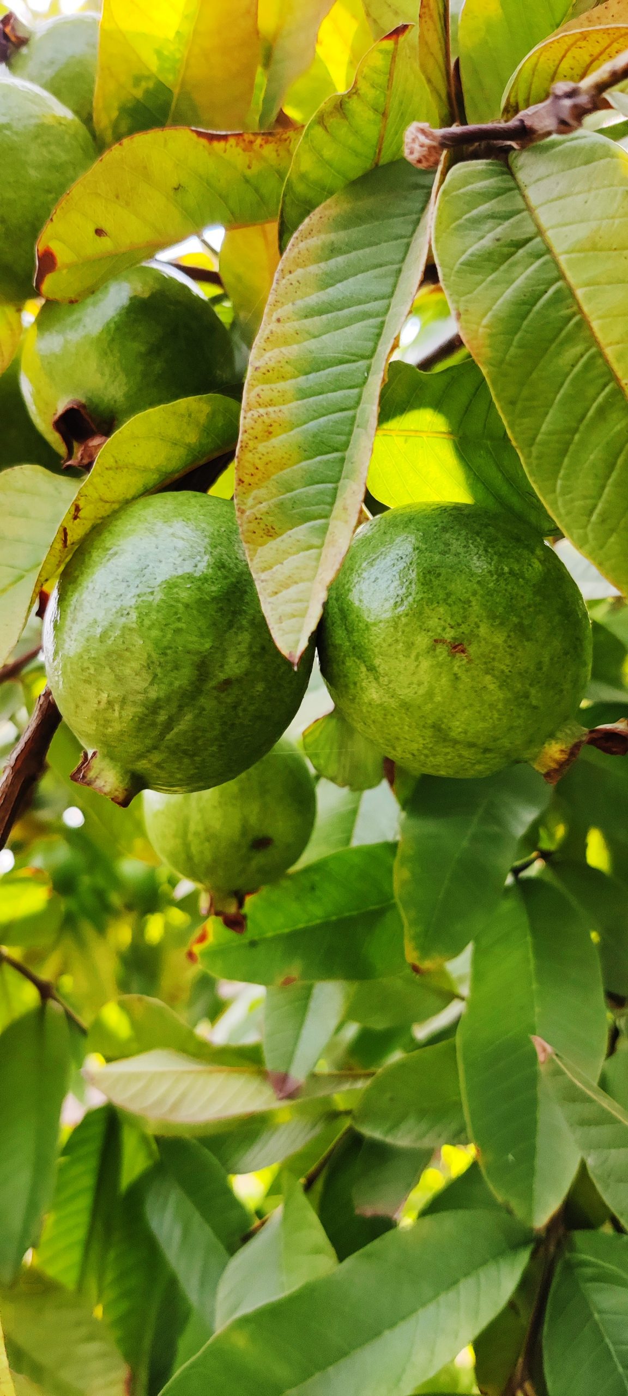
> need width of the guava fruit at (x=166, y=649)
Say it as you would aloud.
Six centimetres.
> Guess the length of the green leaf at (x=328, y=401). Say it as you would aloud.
Ten centimetres.
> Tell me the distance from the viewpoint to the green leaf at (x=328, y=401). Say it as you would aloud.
Twenty-four centimetres.
